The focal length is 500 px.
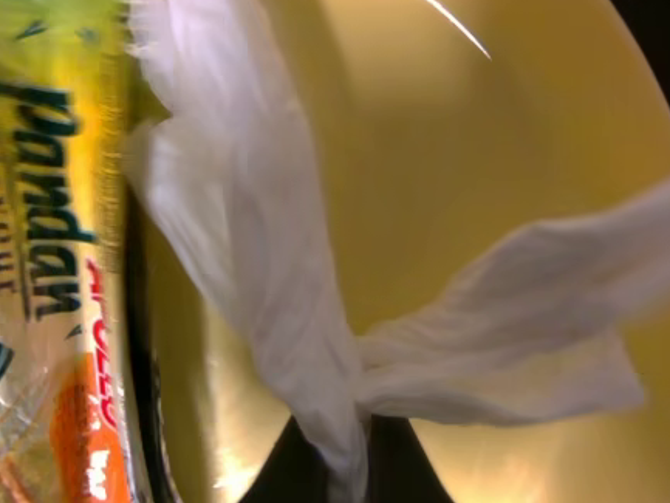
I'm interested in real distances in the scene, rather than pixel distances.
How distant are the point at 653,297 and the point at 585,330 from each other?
0.52 inches

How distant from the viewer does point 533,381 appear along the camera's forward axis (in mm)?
97

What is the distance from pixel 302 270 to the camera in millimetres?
97

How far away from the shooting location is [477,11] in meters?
0.087

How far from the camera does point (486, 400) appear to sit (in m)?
0.098

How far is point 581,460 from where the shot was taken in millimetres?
100

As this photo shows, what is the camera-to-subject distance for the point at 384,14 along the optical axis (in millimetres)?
90

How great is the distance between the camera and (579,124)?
0.088 metres

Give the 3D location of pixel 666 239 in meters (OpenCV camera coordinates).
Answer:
(0.060, -0.002, 0.090)

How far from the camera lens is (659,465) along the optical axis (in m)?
0.096

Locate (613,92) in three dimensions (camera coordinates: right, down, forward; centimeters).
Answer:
(4.7, -2.7, 8.4)

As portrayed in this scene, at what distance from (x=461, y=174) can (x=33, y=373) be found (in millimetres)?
85

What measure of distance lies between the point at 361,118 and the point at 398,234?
0.077 feet

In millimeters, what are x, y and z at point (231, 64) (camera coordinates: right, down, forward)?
(-19, -34, 91)

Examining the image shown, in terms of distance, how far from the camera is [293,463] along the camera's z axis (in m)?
0.067

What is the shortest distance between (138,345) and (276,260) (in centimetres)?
3.2

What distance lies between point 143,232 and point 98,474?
0.045m

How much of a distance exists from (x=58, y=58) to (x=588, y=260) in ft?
0.329
